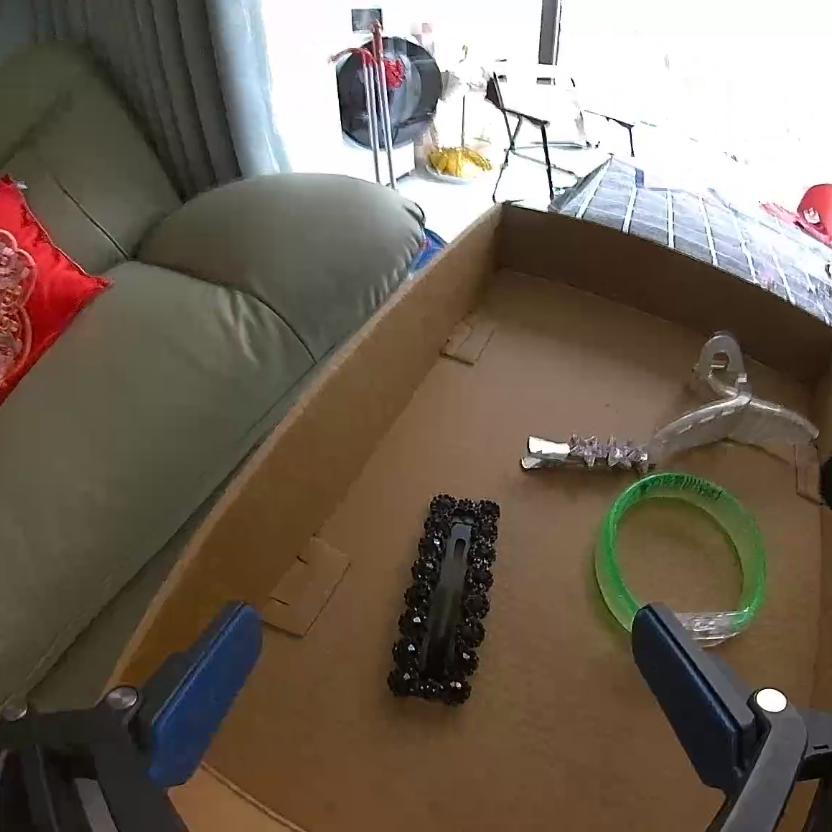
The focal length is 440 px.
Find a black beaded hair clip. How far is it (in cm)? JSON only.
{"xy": [441, 625], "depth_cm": 14.6}
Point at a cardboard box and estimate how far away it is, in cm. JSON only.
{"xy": [556, 790], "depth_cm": 11.9}
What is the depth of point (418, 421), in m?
0.203
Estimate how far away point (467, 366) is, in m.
0.222
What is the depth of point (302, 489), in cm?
15.5
